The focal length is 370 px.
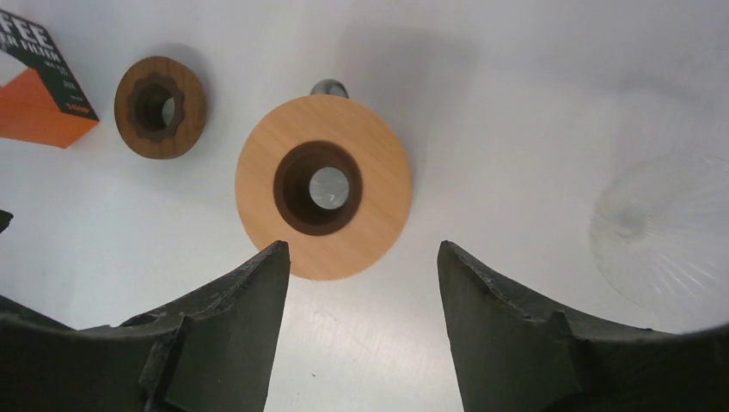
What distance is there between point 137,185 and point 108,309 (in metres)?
0.15

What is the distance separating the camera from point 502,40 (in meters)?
0.31

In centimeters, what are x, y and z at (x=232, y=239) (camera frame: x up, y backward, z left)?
(-3.5, -37.9, 13.8)

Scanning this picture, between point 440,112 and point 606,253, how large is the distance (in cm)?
17.9

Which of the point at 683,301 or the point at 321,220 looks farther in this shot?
the point at 683,301

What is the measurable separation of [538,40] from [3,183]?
0.61 meters

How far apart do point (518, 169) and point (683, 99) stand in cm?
12.8

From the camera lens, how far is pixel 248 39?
0.36 meters

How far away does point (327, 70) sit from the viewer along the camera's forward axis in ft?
1.13

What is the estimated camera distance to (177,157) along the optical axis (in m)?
0.39

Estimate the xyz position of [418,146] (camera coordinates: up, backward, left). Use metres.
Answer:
(0.053, -0.328, -0.045)

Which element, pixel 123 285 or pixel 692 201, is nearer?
pixel 692 201

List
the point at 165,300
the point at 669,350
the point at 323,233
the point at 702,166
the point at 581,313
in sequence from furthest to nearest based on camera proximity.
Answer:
the point at 165,300 > the point at 702,166 > the point at 323,233 > the point at 581,313 > the point at 669,350

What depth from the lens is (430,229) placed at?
33.0 centimetres

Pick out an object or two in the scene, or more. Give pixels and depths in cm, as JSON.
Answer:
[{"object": "dripper", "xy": [679, 232], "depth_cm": 28.5}]

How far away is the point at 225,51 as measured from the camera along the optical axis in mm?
367

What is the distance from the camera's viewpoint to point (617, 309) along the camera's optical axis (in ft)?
0.98

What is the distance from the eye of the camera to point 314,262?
0.798ft
